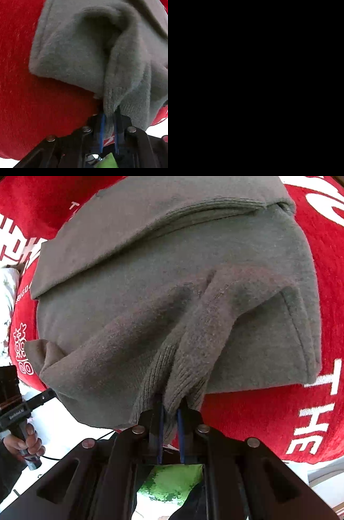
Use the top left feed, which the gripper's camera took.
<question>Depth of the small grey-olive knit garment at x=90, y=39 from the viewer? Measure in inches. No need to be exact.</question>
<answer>4 in</answer>
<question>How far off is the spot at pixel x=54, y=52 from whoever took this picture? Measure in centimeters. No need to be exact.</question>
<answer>9 cm</answer>
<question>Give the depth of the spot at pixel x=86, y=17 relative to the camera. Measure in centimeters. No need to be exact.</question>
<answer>9 cm</answer>
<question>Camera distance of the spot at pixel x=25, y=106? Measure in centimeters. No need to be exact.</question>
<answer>10 cm</answer>
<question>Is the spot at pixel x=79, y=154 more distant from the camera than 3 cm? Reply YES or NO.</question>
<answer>YES</answer>
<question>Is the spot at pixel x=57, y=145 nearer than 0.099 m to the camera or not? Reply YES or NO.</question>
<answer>YES</answer>
